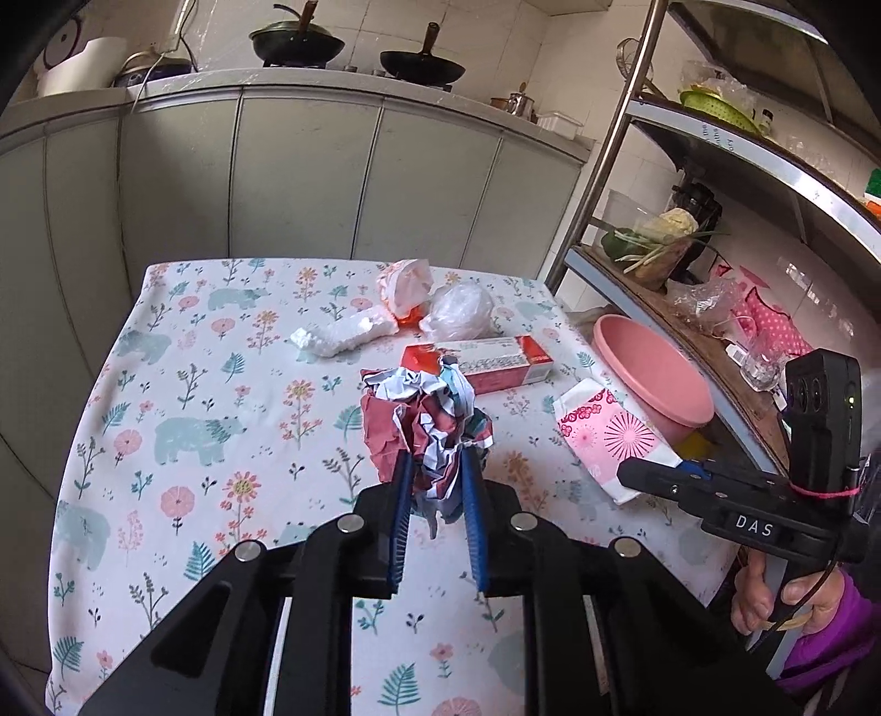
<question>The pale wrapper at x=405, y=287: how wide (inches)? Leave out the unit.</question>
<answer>1.8</answer>
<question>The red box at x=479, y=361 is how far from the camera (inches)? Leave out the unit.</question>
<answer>10.6</answer>
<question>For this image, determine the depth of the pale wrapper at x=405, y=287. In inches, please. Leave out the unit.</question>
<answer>10.8</answer>
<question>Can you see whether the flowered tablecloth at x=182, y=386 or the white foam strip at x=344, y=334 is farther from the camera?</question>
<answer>white foam strip</answer>
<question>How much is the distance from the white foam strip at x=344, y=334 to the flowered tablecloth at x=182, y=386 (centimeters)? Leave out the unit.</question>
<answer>13.7</answer>
